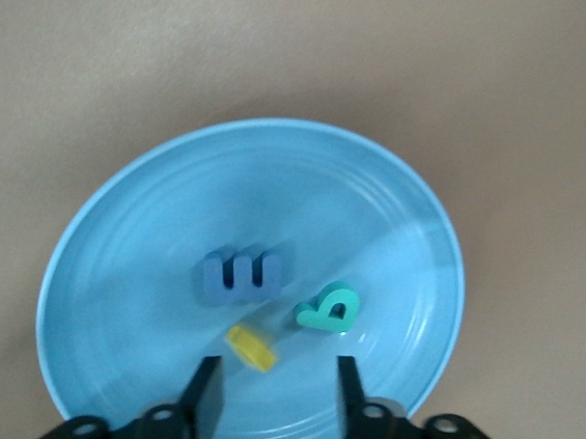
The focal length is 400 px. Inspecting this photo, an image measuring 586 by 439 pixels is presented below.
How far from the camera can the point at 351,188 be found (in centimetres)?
19.2

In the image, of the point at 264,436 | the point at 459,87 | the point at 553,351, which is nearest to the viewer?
the point at 459,87

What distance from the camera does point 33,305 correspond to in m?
0.186

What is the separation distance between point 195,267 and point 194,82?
83mm

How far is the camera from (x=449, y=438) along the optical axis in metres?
0.099

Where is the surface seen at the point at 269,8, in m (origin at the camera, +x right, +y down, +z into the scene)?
(-0.010, -0.090, 0.172)

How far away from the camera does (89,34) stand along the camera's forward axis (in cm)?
16.1

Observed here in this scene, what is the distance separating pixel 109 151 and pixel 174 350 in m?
0.100

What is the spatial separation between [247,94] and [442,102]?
0.319 feet

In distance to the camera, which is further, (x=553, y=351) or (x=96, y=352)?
(x=553, y=351)

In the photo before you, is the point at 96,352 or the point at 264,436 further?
the point at 264,436

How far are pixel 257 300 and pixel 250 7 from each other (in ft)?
0.431

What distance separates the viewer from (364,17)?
18.1cm

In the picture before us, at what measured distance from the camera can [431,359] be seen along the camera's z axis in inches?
8.49

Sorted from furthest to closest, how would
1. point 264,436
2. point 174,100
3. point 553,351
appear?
point 553,351, point 264,436, point 174,100

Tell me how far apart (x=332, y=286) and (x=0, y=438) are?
0.594 ft

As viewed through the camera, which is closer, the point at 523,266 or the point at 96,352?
the point at 96,352

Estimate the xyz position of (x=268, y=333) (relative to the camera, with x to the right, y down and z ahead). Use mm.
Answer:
(-13, 59, 209)

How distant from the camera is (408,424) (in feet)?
0.380

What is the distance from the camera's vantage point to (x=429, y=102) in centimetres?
19.8

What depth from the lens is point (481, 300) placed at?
0.241 m

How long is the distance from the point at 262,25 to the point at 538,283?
0.726ft

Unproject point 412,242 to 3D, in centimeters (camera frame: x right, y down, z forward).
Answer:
(6.1, 1.2, 20.2)
